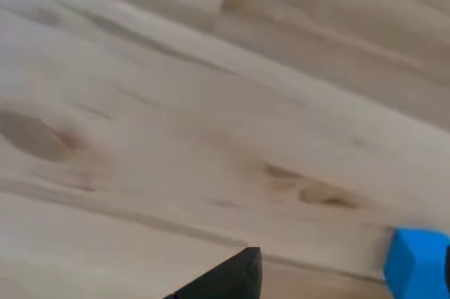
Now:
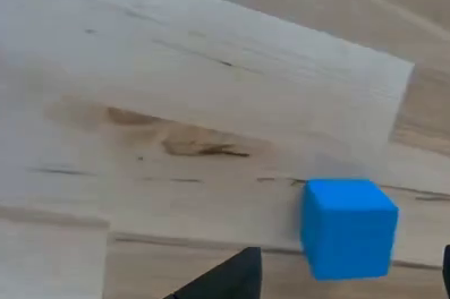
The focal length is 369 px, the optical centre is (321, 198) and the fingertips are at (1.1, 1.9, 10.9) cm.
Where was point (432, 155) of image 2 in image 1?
out of view
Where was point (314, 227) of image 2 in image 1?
[396, 263]
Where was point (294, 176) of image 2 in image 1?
[387, 224]
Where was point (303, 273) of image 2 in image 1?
[385, 298]
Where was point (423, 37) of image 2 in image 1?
out of view
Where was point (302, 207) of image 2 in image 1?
[389, 248]
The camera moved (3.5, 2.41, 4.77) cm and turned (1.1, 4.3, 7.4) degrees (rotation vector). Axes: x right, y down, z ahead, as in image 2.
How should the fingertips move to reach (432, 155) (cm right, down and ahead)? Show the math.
Match in image 1: out of view, so can't triangulate
Depth by eye ~ 16.9 cm
Right of the camera = (x - centre x) * depth / focal length = (432 - 321) * 16.9 / 369 = 5.1 cm
Down from the camera = (y - centre y) * depth / focal length = (155 - 198) * 16.9 / 369 = -2.0 cm
From the fingertips = (right, down, depth) - fingertips = (5.1, -2.0, 16.9) - (1.1, 1.9, 10.9) = (4.0, -3.9, 6.0) cm
Between the fingers? no
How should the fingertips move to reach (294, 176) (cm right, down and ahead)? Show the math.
Match in image 1: (387, 224)
Lens distortion: small
Corrected for the turn = (387, 224) rotated by (-1.1, -4.3, -7.4) degrees = (362, 224)
Parallax in x = 362 - 294 = 68 px
Pixels from centre = 362 - 321 = 41 px
Depth = (focal length * move right - pixels from centre * move ahead) / parallax = (369 * 3.5 - 41 * 4.77) / 68 = (1291.5 - 195.57) / 68 = 1095.93 / 68 = 16.1 cm
Right of the camera = (x - centre x) * depth / focal length = (294 - 321) * 16.1 / 369 = -1.2 cm
Down from the camera = (y - centre y) * depth / focal length = (176 - 198) * 16.1 / 369 = -1.0 cm
From the fingertips = (right, down, depth) - fingertips = (-1.2, -1.0, 16.1) - (1.1, 1.9, 10.9) = (-2.3, -2.9, 5.2) cm
Between the fingers? no
